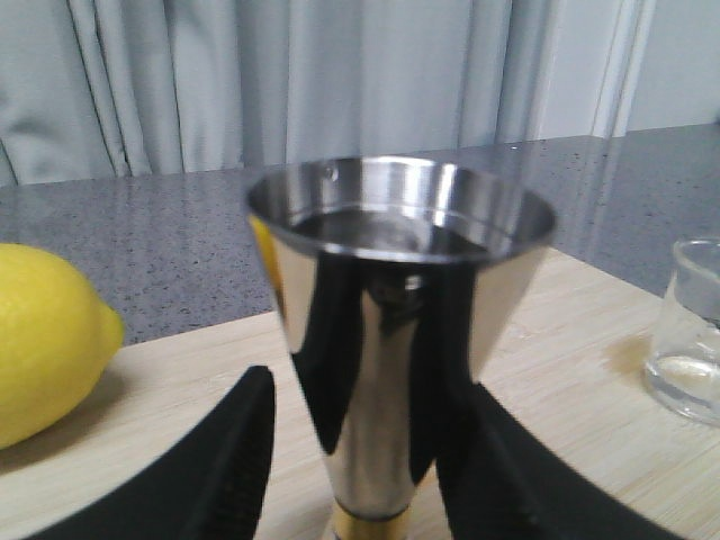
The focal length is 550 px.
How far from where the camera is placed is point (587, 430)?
211 millimetres

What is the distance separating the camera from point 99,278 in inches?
13.22

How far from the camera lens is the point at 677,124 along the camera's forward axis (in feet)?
3.140

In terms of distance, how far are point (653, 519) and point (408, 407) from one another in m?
0.141

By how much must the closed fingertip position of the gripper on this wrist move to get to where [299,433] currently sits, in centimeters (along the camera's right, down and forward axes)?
(-2.2, 3.5, 8.6)

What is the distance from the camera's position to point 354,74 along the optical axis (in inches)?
24.48

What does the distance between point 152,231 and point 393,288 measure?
37.6 cm

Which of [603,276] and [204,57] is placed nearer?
[603,276]

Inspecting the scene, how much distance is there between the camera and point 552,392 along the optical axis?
0.231 metres

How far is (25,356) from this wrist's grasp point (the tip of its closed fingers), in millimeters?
109

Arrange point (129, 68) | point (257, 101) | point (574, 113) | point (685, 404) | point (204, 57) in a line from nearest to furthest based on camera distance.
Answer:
point (685, 404), point (129, 68), point (204, 57), point (257, 101), point (574, 113)

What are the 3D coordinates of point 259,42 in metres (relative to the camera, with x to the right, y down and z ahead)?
(-0.101, -0.205, 0.558)

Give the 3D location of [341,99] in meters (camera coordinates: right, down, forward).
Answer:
(-0.021, -0.164, 0.617)

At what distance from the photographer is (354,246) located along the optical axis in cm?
9.8

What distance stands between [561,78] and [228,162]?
489 millimetres

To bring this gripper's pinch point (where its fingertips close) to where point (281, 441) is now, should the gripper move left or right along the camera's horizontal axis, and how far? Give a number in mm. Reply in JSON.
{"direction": "left", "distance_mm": 28}

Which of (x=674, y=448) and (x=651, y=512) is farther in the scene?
(x=674, y=448)

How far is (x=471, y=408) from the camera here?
94mm

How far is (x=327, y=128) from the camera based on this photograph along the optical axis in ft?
2.025

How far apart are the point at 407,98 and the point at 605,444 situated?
0.527m

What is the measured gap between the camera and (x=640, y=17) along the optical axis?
793 millimetres

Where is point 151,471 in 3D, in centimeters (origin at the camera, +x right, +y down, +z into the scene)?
(-2.8, 3.0, 7.4)

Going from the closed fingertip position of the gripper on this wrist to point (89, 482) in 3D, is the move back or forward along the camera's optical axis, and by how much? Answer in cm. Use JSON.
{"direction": "forward", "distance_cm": 5.9}

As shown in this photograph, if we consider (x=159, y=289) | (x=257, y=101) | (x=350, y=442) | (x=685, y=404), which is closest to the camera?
(x=350, y=442)

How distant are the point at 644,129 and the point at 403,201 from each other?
0.943 metres

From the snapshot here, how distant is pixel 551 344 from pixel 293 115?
405 millimetres

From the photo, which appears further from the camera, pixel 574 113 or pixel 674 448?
pixel 574 113
